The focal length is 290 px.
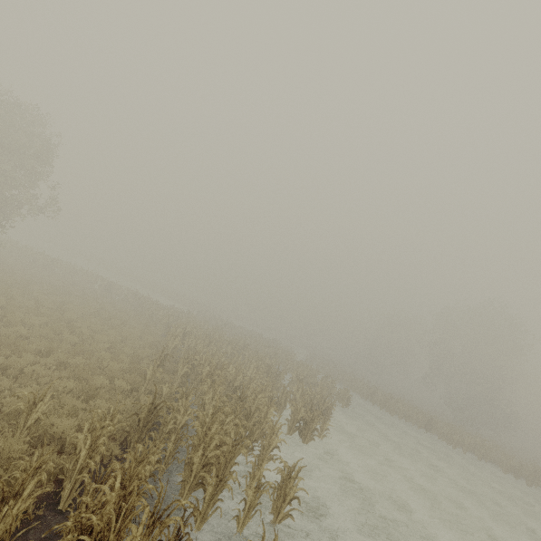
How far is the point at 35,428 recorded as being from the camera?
646cm

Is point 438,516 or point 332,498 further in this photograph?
point 438,516

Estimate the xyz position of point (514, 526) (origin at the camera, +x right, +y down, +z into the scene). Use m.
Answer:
(12.45, 13.13, 14.53)

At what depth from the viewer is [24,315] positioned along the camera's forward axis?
47.4 ft

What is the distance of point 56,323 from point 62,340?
5.78 feet

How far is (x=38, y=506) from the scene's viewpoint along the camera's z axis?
5486 millimetres

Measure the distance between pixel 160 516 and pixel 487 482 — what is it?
26.3 meters

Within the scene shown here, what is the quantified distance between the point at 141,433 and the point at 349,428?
641 inches

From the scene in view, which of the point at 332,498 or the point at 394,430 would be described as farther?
the point at 394,430

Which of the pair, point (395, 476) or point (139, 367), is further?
point (395, 476)

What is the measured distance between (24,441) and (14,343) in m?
6.03

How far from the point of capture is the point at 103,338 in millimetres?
15453

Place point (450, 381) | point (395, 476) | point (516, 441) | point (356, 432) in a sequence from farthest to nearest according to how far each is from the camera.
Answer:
1. point (516, 441)
2. point (450, 381)
3. point (356, 432)
4. point (395, 476)

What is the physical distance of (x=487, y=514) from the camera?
14.8 m

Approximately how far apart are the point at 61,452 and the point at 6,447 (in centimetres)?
163

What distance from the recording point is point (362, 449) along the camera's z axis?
55.2 feet

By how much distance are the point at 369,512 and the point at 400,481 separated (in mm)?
5378

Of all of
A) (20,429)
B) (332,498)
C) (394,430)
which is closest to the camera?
(20,429)

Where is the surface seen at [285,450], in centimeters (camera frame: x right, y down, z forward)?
(67, 784, 1246)
